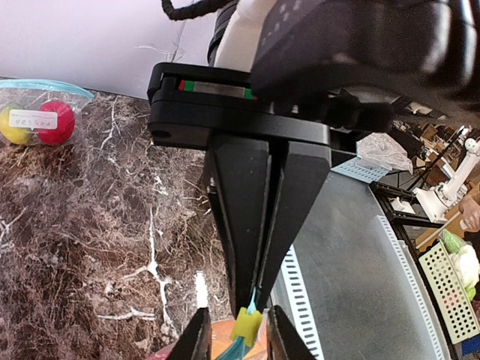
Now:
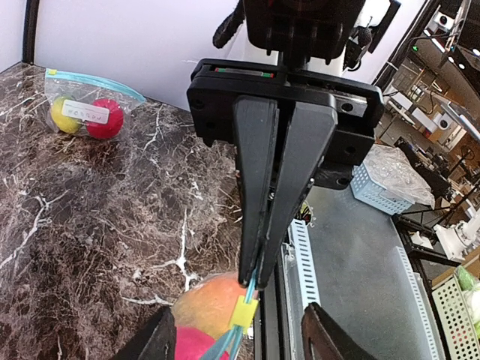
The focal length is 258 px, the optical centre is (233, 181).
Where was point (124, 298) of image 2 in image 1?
[100, 315]
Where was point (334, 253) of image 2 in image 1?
[314, 232]
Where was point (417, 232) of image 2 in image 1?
[397, 198]
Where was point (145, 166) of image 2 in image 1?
[103, 167]
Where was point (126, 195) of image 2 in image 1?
[86, 202]
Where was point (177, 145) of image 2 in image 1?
[135, 138]
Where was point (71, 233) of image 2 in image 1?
[35, 254]
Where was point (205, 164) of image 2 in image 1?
[167, 155]
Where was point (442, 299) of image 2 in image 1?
[429, 265]
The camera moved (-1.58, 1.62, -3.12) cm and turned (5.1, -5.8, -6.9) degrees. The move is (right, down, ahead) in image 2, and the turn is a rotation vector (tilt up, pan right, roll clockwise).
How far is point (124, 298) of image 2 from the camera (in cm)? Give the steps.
Same point in image 1: (100, 315)
Lens distortion: too large to triangulate
Depth ≈ 27.6 cm
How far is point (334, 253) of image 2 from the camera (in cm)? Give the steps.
Same point in image 1: (314, 232)
Lens distortion: too large to triangulate
Depth ≈ 48.4 cm
